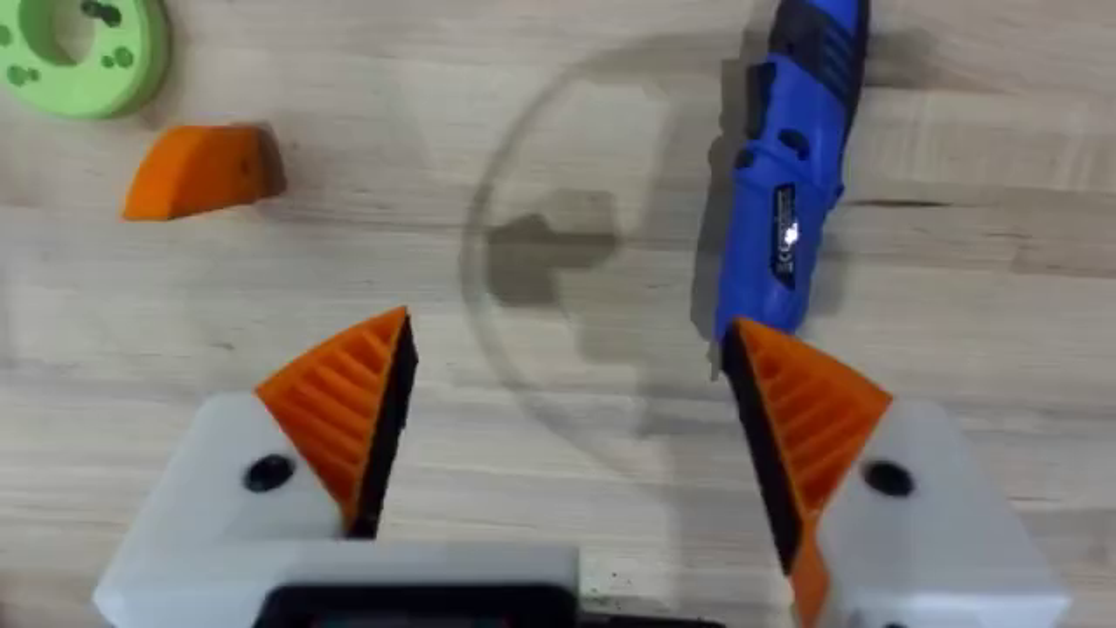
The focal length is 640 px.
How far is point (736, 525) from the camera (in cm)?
39.6
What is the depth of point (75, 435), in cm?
39.5
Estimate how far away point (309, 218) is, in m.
0.354
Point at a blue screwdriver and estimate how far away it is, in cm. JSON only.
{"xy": [808, 79], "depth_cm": 29.3}
